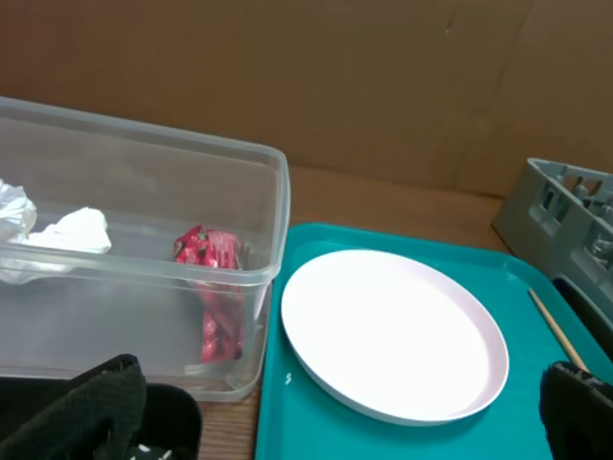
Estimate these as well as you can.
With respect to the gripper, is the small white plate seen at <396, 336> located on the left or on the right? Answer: Right.
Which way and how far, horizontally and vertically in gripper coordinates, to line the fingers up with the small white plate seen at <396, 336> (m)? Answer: 0.043 meters right, 0.156 meters down.
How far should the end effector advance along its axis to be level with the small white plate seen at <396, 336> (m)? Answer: 0.199 meters.
